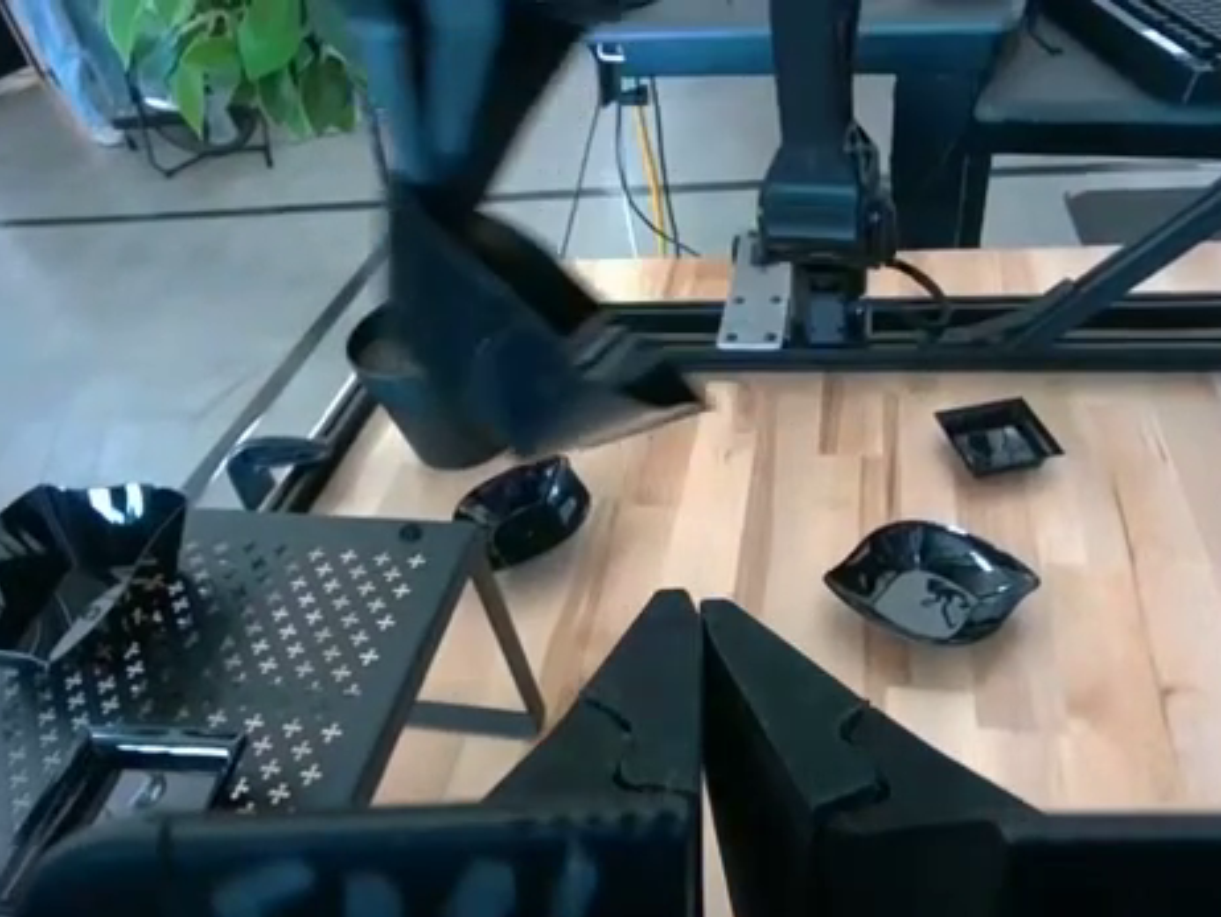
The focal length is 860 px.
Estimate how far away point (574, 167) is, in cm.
311.9
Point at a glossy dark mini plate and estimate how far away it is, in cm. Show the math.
Location: (923, 580)
Opposite edges: (860, 547), (1004, 619)
Apparent span = √((1004 - 860)² + (619 - 547)²) = 161 px
Actual span ≈ 8.5 cm
Depth = focal length × actual span / apparent span = 860 × 8.5 / 161 = 45.4 cm
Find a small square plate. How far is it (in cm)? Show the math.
Location: (1000, 437)
Opposite edges: (953, 445), (1044, 428)
Apparent span = √((1044 - 953)² + (445 - 428)²) = 93 px
Actual span ≈ 6.1 cm
Depth = focal length × actual span / apparent span = 860 × 6.1 / 93 = 56.4 cm
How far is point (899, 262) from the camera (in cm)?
69.1
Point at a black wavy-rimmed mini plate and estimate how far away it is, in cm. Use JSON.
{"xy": [30, 590], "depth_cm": 34.1}
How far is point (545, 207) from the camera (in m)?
2.921
